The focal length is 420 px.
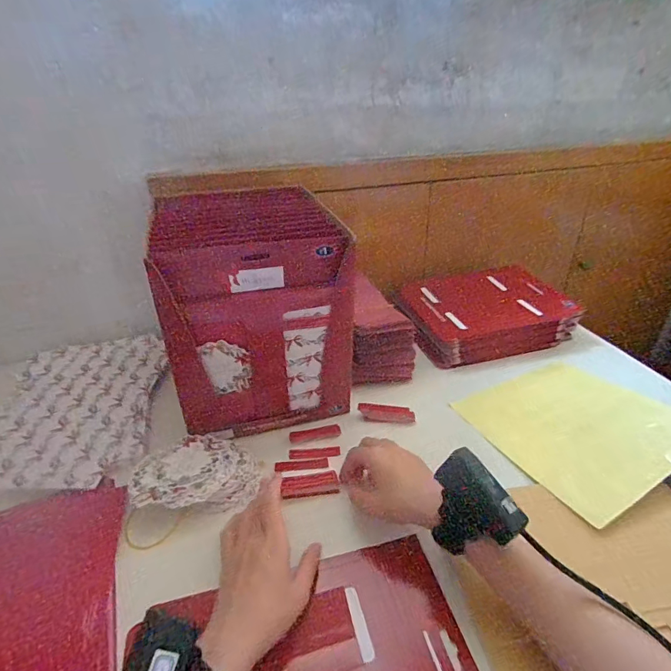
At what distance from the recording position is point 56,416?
533 mm

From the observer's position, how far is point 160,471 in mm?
435

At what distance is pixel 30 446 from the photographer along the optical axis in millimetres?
491

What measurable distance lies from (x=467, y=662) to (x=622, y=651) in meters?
0.11

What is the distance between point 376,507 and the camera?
1.287 feet

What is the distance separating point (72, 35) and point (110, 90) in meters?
0.06

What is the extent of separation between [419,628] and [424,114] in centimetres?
73.9

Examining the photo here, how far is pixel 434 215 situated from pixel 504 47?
29.5 centimetres

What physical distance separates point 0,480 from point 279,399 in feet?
0.98

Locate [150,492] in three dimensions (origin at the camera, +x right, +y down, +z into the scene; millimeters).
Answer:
(-179, 153, 414)

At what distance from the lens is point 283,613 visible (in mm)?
331

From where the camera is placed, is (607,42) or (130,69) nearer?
(130,69)

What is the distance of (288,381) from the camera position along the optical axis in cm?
49.6

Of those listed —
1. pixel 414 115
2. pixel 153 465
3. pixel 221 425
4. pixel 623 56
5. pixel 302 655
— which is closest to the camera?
pixel 302 655

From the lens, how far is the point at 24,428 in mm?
516

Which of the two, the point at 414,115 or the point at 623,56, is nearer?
the point at 414,115

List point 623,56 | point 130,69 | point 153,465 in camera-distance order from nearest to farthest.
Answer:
point 153,465 < point 130,69 < point 623,56

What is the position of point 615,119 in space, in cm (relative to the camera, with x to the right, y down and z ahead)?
(61.9, -47.7, 90.7)

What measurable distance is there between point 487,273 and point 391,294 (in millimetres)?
188

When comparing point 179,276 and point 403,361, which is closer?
point 179,276

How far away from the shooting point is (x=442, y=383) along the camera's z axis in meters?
0.61

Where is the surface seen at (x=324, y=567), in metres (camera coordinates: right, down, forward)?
(-0.010, 0.209, 0.381)

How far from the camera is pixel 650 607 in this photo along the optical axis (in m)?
0.35
